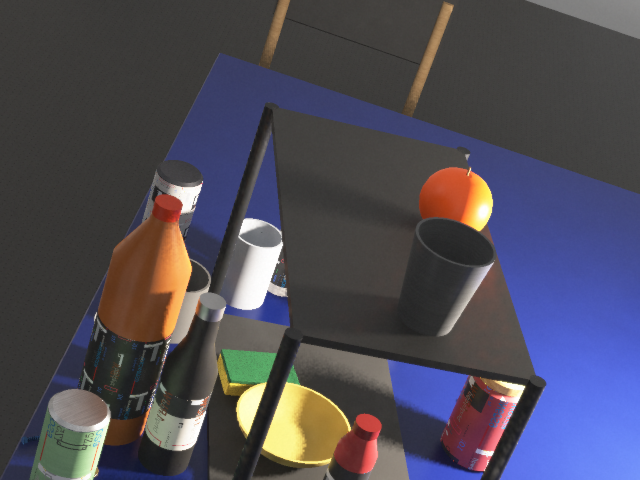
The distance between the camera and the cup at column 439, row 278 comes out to 1.33 metres.
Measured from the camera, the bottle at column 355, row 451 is 1.53 metres away.
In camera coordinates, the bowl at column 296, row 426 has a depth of 1.70 metres.
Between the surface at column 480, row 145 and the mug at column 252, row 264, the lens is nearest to the mug at column 252, row 264.
